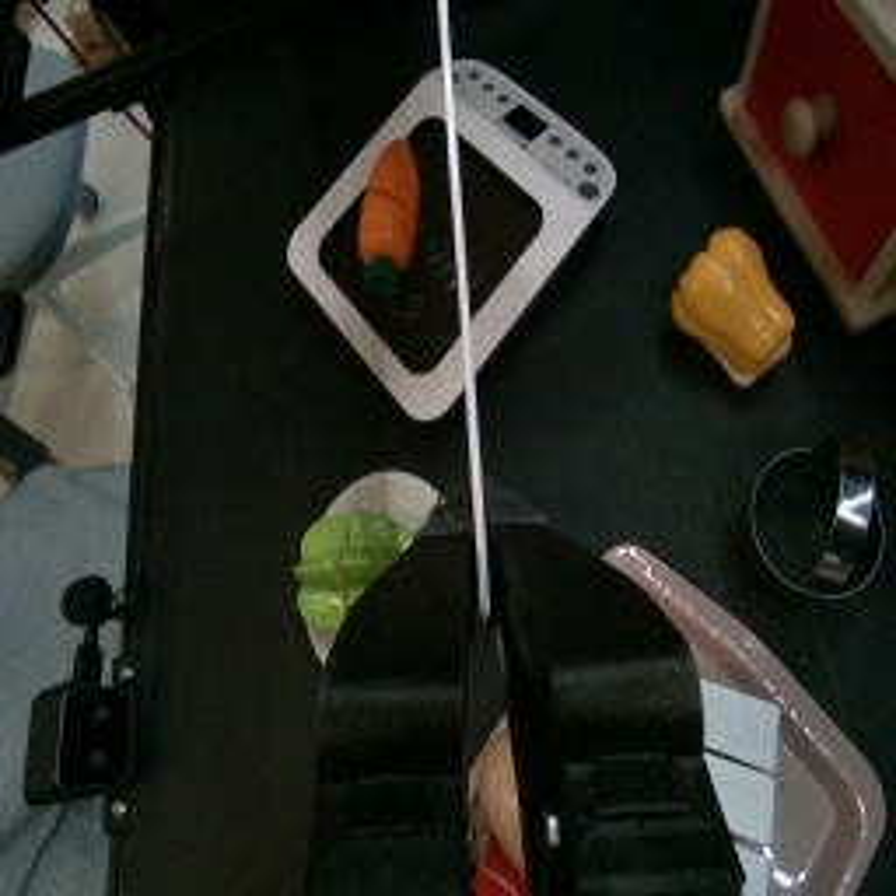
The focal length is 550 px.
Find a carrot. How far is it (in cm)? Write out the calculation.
Location: (390, 211)
Endpoints: (363, 214), (419, 222)
Size in pixels = sqrt((419 - 363)**2 + (222 - 214)**2) = 57 px
Actual size ~ 3.1 cm
Distance from the camera = focal length * actual size / size in pixels = 550 * 3.1 / 57 = 29.9 cm
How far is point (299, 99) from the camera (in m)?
0.428
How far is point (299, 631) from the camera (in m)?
0.306
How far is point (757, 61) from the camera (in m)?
0.305
